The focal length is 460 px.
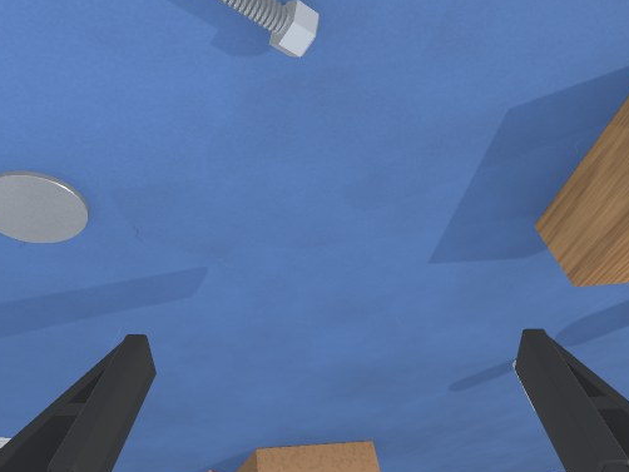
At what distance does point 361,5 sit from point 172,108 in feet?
0.162

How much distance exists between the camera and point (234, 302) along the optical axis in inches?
6.89

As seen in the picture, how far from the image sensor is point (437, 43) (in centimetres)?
10.7

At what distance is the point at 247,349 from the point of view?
8.08 inches

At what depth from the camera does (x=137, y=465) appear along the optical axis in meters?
0.294

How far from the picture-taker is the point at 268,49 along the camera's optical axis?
101 mm

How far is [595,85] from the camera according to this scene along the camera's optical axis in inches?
4.93

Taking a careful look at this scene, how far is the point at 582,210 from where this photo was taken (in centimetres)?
14.8

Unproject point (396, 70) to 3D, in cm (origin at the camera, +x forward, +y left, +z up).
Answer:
(11.1, -2.0, 4.1)

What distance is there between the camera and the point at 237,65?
103 millimetres

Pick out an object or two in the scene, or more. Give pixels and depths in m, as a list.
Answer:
- coin [31, 207]: 0.121 m

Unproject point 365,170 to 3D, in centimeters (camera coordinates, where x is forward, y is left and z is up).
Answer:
(13.5, -1.5, 1.9)

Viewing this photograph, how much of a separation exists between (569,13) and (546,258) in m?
0.112
